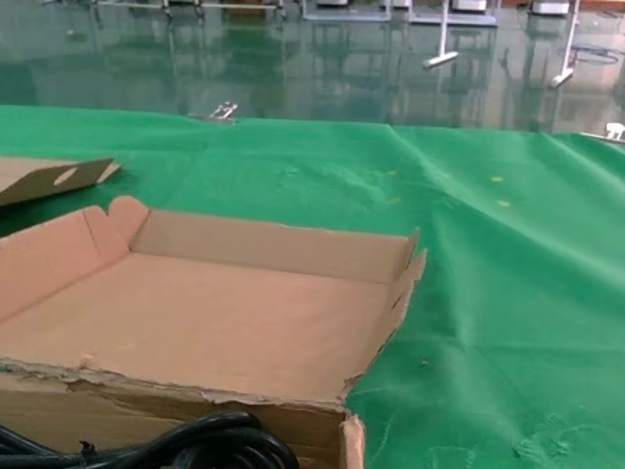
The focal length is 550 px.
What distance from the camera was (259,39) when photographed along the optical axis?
4.210m

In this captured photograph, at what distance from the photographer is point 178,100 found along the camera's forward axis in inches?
126.15

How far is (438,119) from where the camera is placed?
2.775 metres

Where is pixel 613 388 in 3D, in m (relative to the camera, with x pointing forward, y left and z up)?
(0.306, -0.178, -0.091)

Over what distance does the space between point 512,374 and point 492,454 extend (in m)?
0.064

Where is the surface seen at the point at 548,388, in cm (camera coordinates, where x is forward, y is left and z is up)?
(30.9, -14.0, -9.1)

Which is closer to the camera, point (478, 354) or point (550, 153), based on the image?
point (478, 354)

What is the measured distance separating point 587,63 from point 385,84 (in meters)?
1.353

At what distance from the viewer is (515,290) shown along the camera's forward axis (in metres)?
0.398

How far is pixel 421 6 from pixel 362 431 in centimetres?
491.6

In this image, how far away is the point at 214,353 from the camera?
310mm

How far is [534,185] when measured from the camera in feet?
1.828

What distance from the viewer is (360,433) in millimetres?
264

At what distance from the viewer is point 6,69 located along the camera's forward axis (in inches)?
148.15

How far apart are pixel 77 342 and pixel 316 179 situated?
31.9cm

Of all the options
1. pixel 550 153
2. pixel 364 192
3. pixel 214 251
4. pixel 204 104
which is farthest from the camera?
pixel 204 104

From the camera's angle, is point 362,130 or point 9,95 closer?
point 362,130

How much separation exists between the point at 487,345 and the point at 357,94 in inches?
115.18

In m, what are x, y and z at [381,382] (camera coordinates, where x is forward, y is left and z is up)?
(0.322, -0.041, -0.089)

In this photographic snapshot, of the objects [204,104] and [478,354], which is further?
[204,104]

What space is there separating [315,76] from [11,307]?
3273 millimetres

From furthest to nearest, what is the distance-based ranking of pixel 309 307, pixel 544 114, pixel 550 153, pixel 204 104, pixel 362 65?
pixel 362 65 > pixel 204 104 > pixel 544 114 > pixel 550 153 > pixel 309 307

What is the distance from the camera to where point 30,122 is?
76.6cm
